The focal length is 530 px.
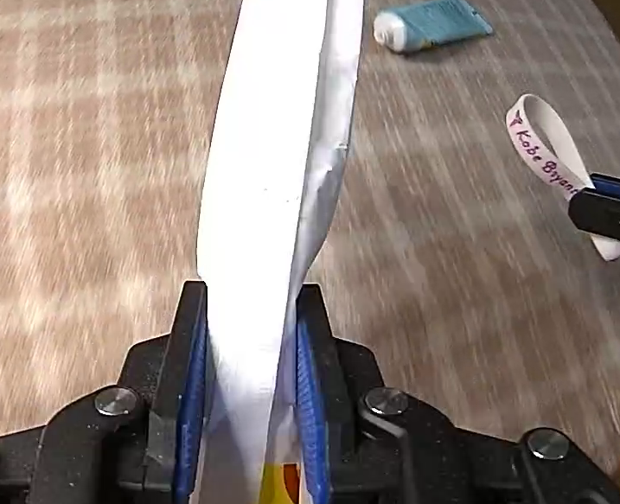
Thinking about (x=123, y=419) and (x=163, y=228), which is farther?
(x=163, y=228)

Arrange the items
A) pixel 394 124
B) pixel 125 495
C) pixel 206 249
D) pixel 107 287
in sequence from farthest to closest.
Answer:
1. pixel 394 124
2. pixel 107 287
3. pixel 206 249
4. pixel 125 495

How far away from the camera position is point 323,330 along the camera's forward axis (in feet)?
0.339

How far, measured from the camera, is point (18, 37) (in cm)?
21.7

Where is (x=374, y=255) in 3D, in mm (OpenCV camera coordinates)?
(29, 2, 237)

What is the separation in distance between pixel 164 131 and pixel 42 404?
12.7 cm

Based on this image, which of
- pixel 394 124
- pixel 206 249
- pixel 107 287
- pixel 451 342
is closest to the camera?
pixel 206 249

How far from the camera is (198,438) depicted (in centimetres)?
8.4

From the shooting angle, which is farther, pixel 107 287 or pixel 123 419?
pixel 107 287

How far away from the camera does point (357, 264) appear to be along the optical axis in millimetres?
233

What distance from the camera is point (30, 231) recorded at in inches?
7.48

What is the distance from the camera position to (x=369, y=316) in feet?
0.742

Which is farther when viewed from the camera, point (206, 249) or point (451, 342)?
point (451, 342)

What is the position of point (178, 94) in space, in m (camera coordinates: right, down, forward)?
(-0.061, -0.073, 0.235)

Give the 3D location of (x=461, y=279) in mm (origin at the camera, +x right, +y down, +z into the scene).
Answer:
(72, 15, 249)

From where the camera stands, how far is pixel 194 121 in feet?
0.763

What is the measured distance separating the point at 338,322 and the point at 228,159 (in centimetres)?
11.3

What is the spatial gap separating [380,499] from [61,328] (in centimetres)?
15.0

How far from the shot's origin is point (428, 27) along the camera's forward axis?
29.2 centimetres

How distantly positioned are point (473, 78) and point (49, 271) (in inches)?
10.32

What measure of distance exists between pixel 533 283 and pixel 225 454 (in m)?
0.213

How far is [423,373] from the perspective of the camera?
0.226 metres

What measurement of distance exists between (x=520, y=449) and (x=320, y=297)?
0.054 m
